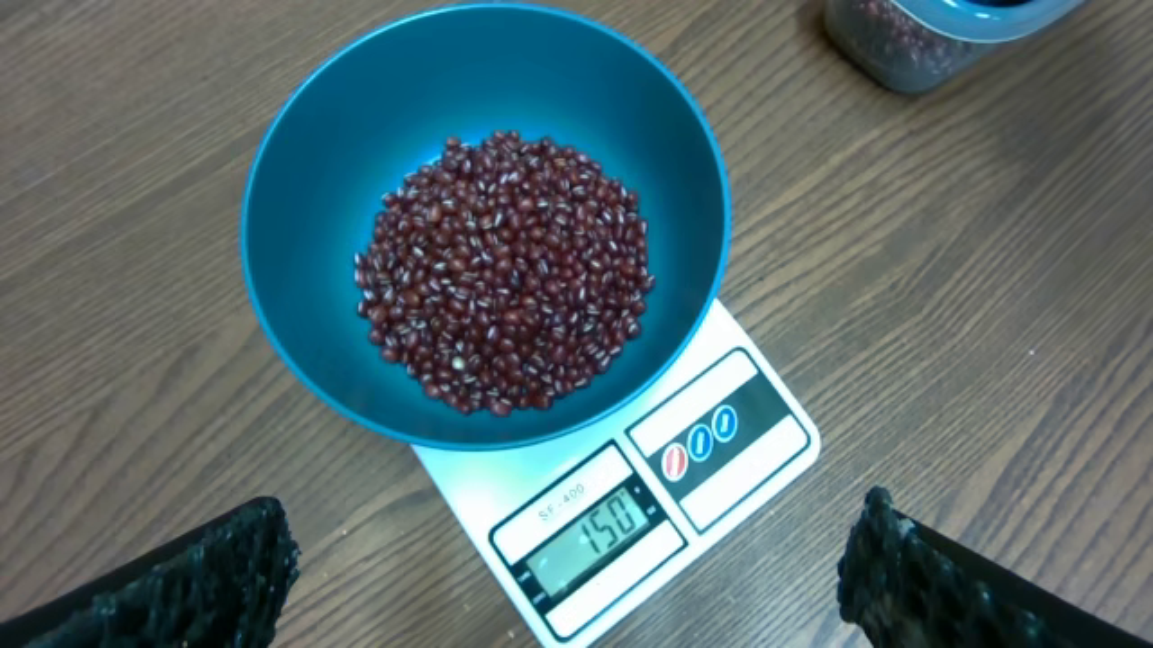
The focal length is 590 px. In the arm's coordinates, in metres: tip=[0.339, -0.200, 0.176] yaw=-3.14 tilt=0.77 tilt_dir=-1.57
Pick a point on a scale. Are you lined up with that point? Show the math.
Scale: at (590, 510)
Where the gripper would land if it went straight down: (573, 522)
Gap right in the picture ≈ 0.007 m
Gap up in the picture ≈ 0.005 m
Picture right, in the arm's axes = (cos(yaw), sin(yaw)) = (cos(-3.14), sin(-3.14)) = (-1.000, -0.002)
Picture up, in the arm's axes = (-sin(yaw), cos(yaw)) = (0.002, -1.000)
Move = gap right × picture right + gap up × picture up = 0.007 × (-1.000, -0.002) + 0.005 × (0.002, -1.000) = (-0.007, -0.005) m
Target = tip + move = (0.339, -0.200) + (-0.007, -0.005) = (0.332, -0.205) m
Distance to move = √((-0.007)² + (-0.005)²) = 0.009 m
Lined up (within 0.02 m)? 0.009 < 0.02, so yes
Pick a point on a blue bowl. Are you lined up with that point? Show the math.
Blue bowl: at (471, 71)
Where the gripper would land if it went straight down: (573, 522)
Gap right in the picture ≈ -0.046 m
Gap up in the picture ≈ 0.179 m
Picture right, in the arm's axes = (cos(yaw), sin(yaw)) = (cos(-3.14), sin(-3.14)) = (-1.000, -0.002)
Picture up, in the arm's axes = (-sin(yaw), cos(yaw)) = (0.002, -1.000)
Move = gap right × picture right + gap up × picture up = -0.046 × (-1.000, -0.002) + 0.179 × (0.002, -1.000) = (0.046, -0.179) m
Target = tip + move = (0.339, -0.200) + (0.046, -0.179) = (0.385, -0.379) m
Distance to move = √(0.046² + (-0.179)²) = 0.185 m
Lined up (within 0.02 m)? 0.185 ≥ 0.02, so no
